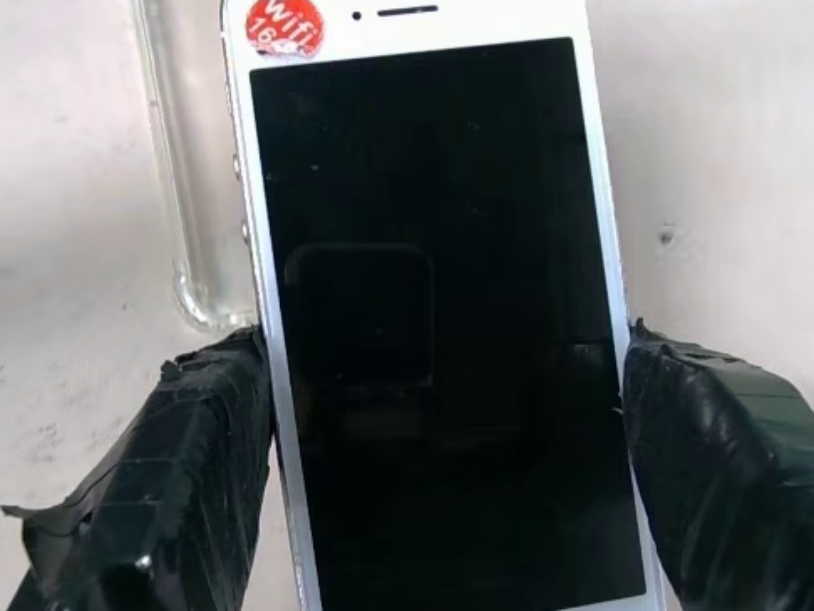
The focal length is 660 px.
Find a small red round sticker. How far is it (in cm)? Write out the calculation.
Location: (275, 20)
Opposite edges: (245, 23), (322, 23)
Apparent size = 322 − 245 = 77 px
Actual size ≈ 1.2 cm
Distance from the camera = focal length × actual size / apparent size = 660 × 1.2 / 77 = 10.3 cm
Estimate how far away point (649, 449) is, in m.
0.09
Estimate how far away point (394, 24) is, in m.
0.10
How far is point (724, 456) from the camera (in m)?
0.07
